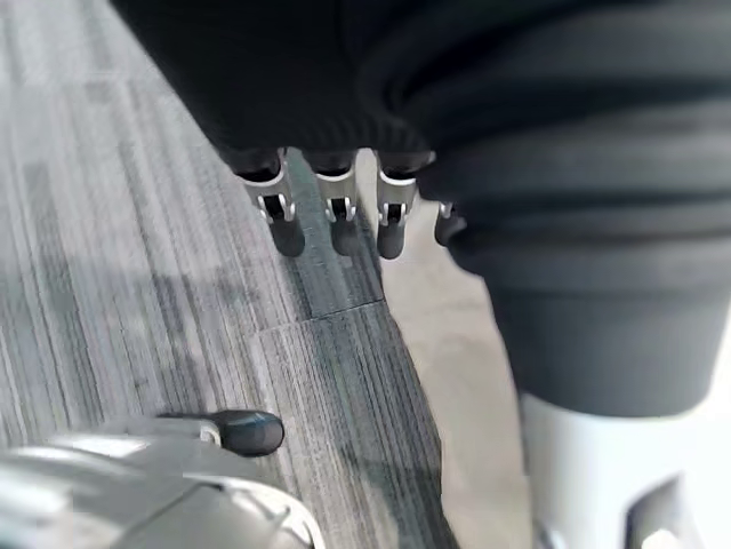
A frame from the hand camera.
* **distance from point (x=242, y=249) to the floor near (x=115, y=229) (cm):** 17.8
* **the floor near (x=115, y=229) camera distance (cm):** 50.8
* **dist point (x=17, y=105) to point (x=353, y=135) (cm):** 72.0
* **point (x=674, y=484) distance to camera (cm):** 6.4
* **distant one of point (x=102, y=339), point (x=669, y=90):** point (x=102, y=339)
* **nearest to cam (point (x=17, y=105)|point (x=468, y=222)):** point (x=468, y=222)
